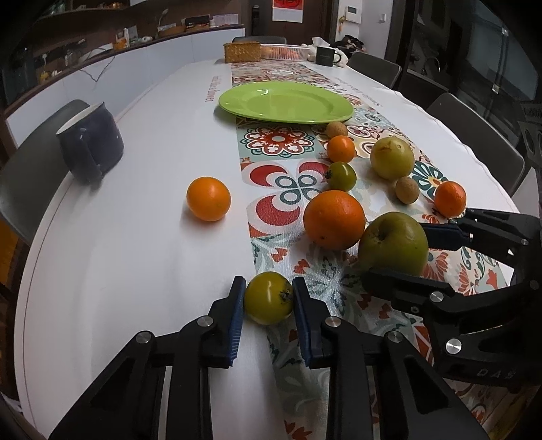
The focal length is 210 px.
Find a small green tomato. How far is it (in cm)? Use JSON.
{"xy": [269, 298], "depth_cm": 9.6}
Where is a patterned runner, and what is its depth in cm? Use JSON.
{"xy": [281, 175], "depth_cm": 19.4}
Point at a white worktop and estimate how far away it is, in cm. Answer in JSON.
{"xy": [136, 257], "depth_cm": 13.8}
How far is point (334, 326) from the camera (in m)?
0.072
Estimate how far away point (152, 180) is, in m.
0.191
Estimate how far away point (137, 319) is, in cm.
11.0
